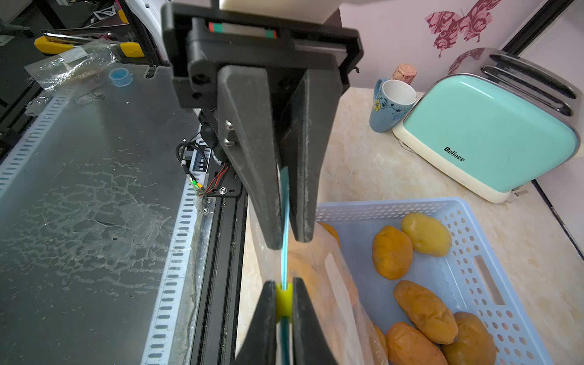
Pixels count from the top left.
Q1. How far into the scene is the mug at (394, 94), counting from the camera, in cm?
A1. It's roughly 50.1 cm from the lens.

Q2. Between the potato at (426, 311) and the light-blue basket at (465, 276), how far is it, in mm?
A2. 128 mm or so.

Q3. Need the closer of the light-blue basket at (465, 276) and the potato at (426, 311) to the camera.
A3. The potato, I think.

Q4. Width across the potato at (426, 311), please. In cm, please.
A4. It measures about 5.2 cm.

